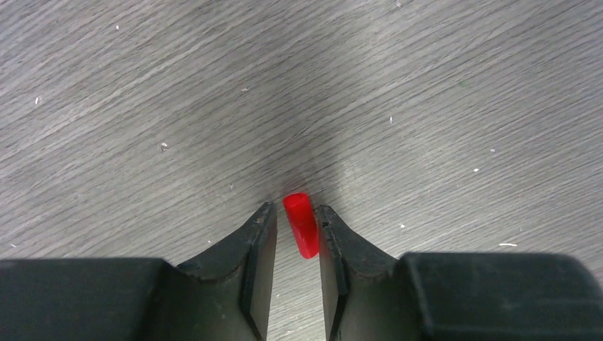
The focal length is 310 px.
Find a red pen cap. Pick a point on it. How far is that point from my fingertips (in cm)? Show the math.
Where the fingertips would meet: pixel (296, 209), depth ~ 14.9 cm
Red pen cap: pixel (302, 227), depth ~ 14.5 cm
Forward = object depth - fingertip depth = 14.5 - 14.9 = -0.4 cm
Right of the fingertips ~ 0.3 cm
Down from the fingertips ~ 0.8 cm
Total distance = sqrt(forward**2 + right**2 + down**2) = sqrt((-0.4)**2 + 0.3**2 + 0.8**2) = 0.9 cm
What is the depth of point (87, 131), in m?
0.134
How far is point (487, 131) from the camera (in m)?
0.142
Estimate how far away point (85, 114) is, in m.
0.131
